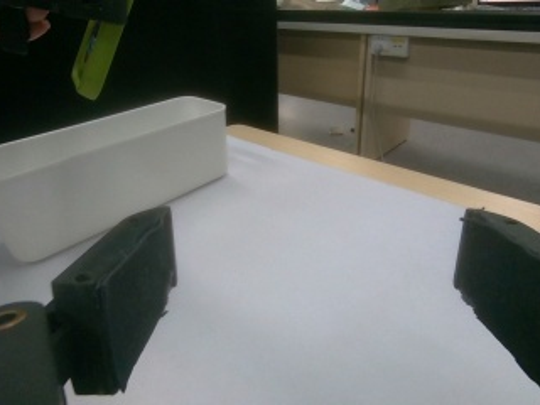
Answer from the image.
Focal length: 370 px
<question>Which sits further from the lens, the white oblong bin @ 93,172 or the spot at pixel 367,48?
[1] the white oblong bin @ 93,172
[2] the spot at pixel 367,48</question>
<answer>2</answer>
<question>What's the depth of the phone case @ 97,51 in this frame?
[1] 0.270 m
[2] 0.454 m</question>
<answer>1</answer>
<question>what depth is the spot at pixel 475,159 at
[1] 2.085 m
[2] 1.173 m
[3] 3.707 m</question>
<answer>1</answer>
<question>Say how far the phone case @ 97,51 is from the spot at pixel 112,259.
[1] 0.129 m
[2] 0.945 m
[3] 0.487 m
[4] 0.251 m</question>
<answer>4</answer>
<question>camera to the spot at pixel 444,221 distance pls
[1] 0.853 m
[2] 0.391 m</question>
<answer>2</answer>
